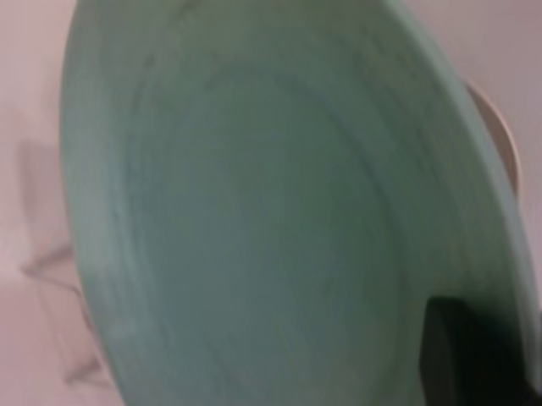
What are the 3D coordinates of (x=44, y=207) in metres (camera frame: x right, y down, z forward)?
(-0.160, 0.000, 0.375)

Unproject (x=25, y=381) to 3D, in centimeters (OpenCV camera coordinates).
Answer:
(-16.4, 11.9, 35.4)

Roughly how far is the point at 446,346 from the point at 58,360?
332 mm

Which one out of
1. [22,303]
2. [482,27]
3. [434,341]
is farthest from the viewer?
[482,27]

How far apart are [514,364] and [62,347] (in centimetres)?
33.4

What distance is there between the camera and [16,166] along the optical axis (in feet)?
1.21

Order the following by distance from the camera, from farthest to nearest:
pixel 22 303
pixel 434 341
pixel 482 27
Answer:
pixel 482 27 > pixel 22 303 > pixel 434 341

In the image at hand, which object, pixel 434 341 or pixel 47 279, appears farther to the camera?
pixel 47 279

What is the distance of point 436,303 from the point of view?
4.70 inches

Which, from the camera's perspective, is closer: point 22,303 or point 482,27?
point 22,303

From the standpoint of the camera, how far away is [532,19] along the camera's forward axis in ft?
1.31

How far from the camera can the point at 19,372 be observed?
35.3 centimetres

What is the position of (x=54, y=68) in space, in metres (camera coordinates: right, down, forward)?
(-0.160, -0.106, 0.393)

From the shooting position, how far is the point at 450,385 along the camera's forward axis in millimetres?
91

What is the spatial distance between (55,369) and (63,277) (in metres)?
0.06

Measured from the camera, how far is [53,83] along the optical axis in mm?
390

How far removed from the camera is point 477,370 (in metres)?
0.09

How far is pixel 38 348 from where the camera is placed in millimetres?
361

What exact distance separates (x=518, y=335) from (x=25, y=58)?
0.38 m

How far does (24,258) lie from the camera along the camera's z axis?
36.3 cm

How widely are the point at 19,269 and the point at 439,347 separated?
326mm

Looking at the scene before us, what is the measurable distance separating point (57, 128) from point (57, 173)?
34 millimetres
